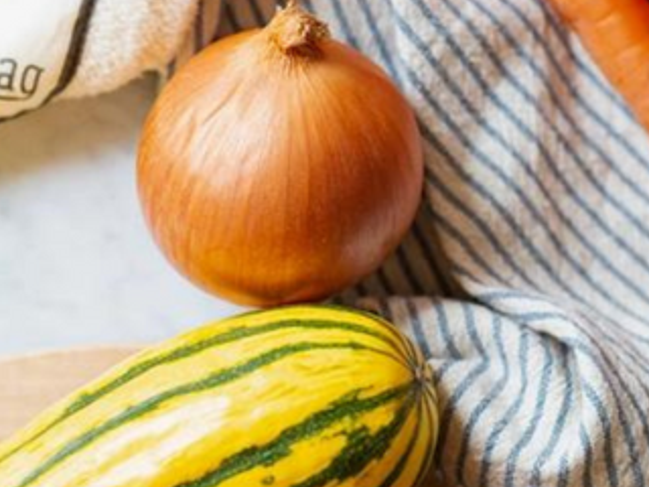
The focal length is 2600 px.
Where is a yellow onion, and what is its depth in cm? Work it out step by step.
Location: (278, 165)
Opposite edges: (173, 264), (382, 70)
Span in the image = sqrt((382 - 173)^2 + (264 - 70)^2) = 285 px
Actual span ≈ 6.6 cm
Distance from the camera = focal length * actual span / span in the image = 2600 * 6.6 / 285 = 60.2 cm
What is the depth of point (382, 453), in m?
0.58
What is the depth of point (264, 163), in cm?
59.4
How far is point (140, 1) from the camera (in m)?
0.63
